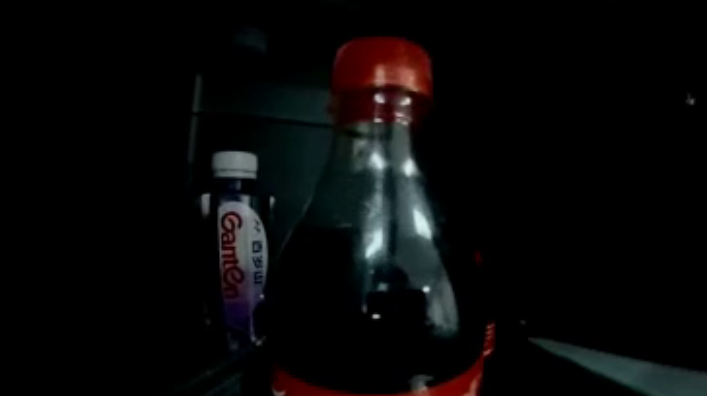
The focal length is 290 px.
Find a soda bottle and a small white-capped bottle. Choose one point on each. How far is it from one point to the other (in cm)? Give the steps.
Soda bottle: pixel (370, 358), depth ≈ 5.5 cm
Small white-capped bottle: pixel (237, 249), depth ≈ 16.4 cm
Offset in the image plane ≈ 9.2 cm
Depth offset = 16.4 - 5.5 = 10.9 cm
Distance = √(offset in the image plane² + depth offset²) = √(9.2² + 10.9²) = 14.3 cm
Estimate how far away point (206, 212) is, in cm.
16.4
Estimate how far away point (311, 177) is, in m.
0.250
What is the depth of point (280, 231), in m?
0.233
